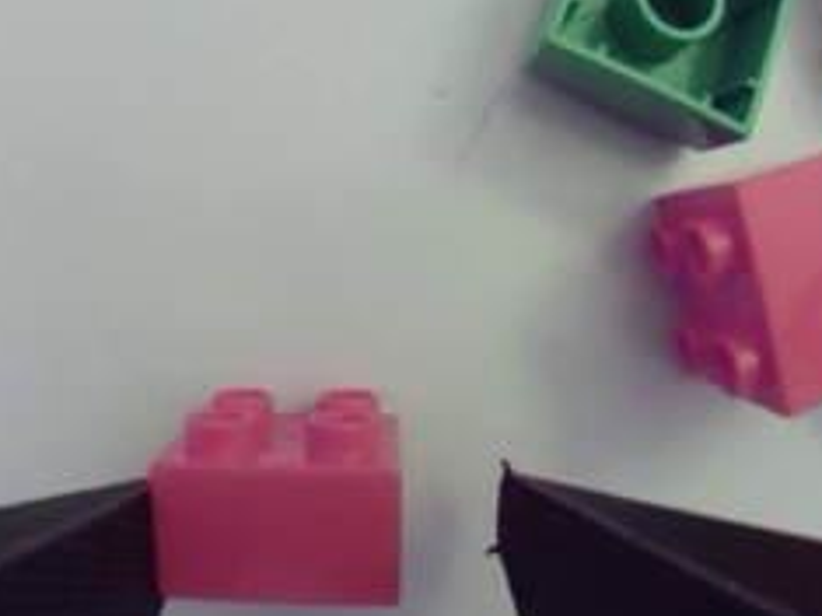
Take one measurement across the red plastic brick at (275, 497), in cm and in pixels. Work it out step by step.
Real span ≈ 2.9 cm
Edge pixels: (152, 497), (400, 497)
Span in the image = 400 − 152 = 248 px
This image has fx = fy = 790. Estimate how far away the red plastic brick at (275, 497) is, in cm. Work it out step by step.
Distance from the camera = focal length × real span / span in the image = 790 × 2.9 / 248 = 9.2 cm
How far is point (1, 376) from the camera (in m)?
0.13
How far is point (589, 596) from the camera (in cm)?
7.6
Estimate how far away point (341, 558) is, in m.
0.09
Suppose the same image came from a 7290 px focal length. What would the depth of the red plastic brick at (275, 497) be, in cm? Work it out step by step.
Distance from the camera = focal length × real span / span in the image = 7290 × 2.9 / 248 = 85.2 cm
